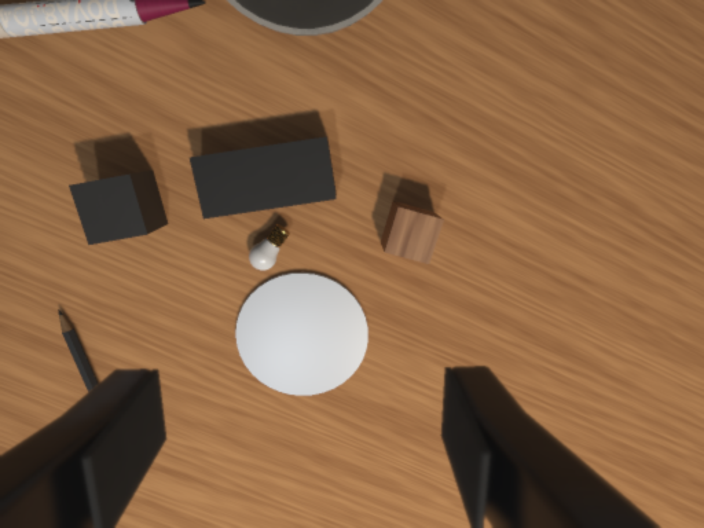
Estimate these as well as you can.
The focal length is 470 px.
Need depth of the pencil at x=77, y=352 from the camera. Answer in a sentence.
The distance between the camera and the pencil at x=77, y=352 comes out to 34.7cm.

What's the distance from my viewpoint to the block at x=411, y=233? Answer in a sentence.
From the look of it, the block at x=411, y=233 is 30.7cm from the camera.

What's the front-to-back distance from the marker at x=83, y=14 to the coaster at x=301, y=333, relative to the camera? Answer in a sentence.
Compared with the marker at x=83, y=14, the coaster at x=301, y=333 is farther from the lens by 7.1cm.

